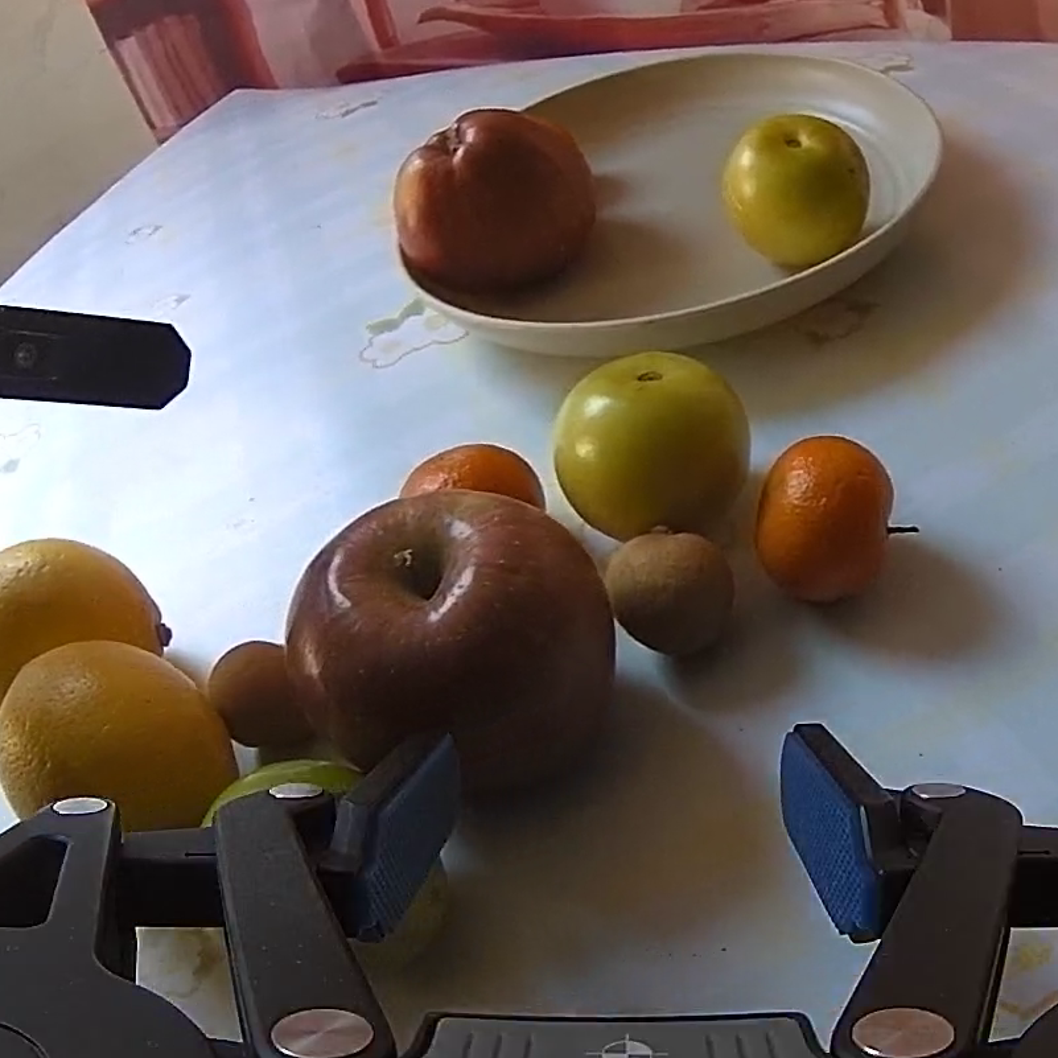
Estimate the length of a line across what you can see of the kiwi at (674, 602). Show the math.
Real span: about 2.8 cm
Opposite edges: (657, 532), (689, 657)
Span in the image = sqrt((689 - 657)^2 + (657 - 532)^2) = 129 px
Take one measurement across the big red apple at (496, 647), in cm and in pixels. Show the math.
Real span: about 6.4 cm
Opposite edges: (292, 602), (614, 674)
Span in the image = sqrt((614 - 292)^2 + (674 - 602)^2) = 330 px
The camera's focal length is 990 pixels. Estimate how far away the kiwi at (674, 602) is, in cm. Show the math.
Distance = focal length * real span / span in the image = 990 * 2.8 / 129 = 21.5 cm
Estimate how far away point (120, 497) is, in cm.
32.5
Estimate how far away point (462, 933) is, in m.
0.187
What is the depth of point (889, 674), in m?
0.203
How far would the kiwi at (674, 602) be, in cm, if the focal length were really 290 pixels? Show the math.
Distance = focal length * real span / span in the image = 290 * 2.8 / 129 = 6.3 cm
